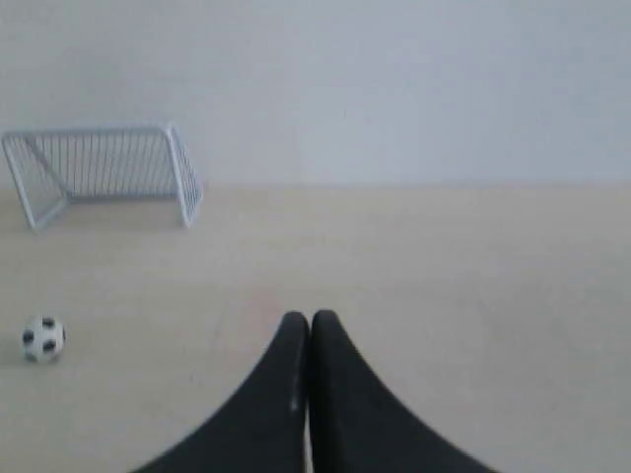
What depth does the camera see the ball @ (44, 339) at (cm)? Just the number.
40.8
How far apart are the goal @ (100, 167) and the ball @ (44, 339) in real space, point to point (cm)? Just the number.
32.1
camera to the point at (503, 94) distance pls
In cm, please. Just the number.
61.5
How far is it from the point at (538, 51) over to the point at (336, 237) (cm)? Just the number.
32.9
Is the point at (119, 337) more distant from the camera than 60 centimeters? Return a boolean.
false
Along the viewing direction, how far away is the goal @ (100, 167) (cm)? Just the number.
67.2
